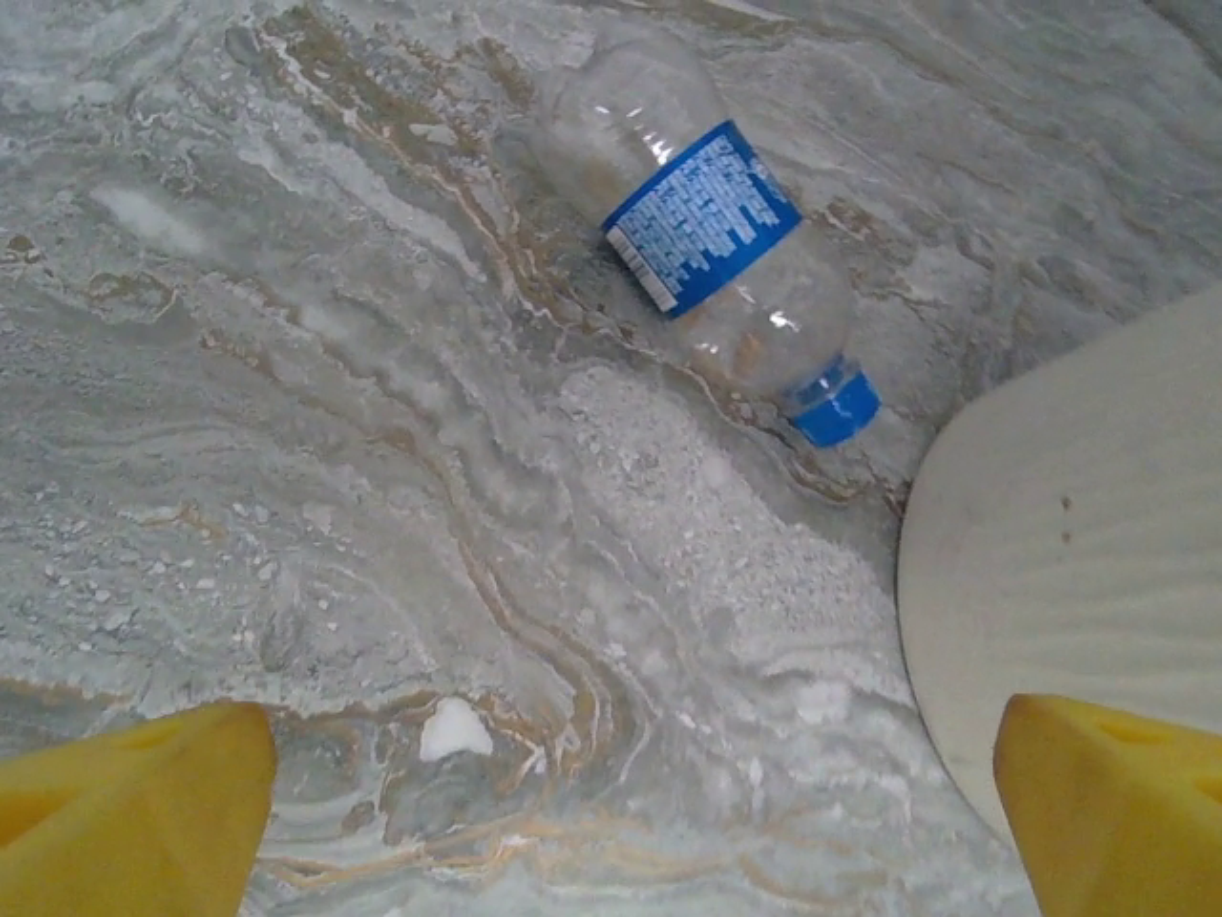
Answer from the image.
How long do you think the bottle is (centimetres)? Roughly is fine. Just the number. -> 16
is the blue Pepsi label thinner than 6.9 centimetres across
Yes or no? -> yes
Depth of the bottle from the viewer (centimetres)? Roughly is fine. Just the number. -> 24
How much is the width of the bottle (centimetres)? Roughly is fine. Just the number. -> 5
